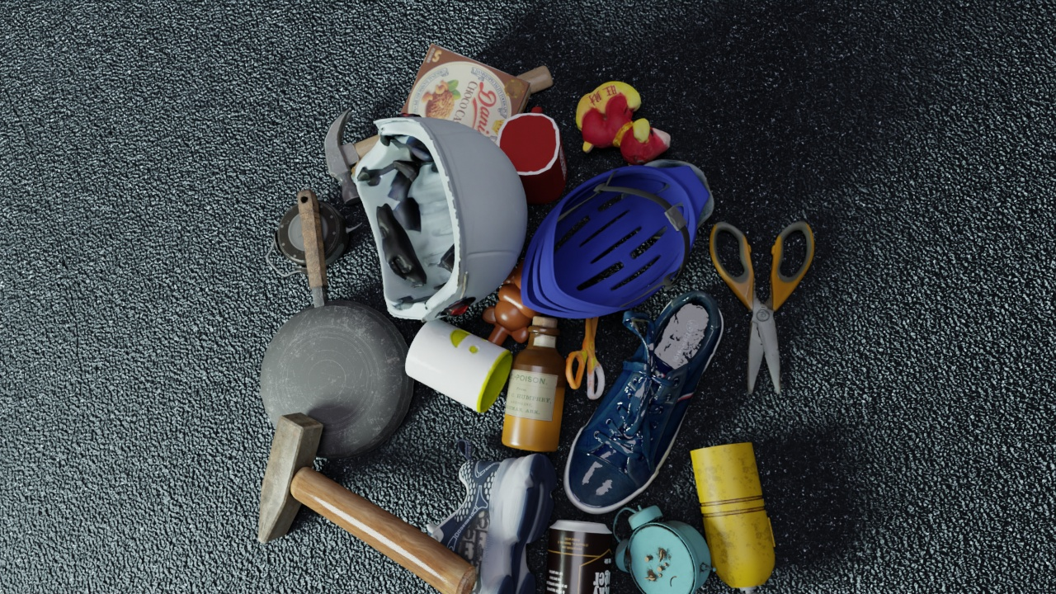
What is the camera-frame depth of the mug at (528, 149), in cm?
97.4
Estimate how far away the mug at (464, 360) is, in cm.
92.3
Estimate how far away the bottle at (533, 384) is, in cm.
90.0
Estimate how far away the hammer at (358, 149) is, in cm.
103.7
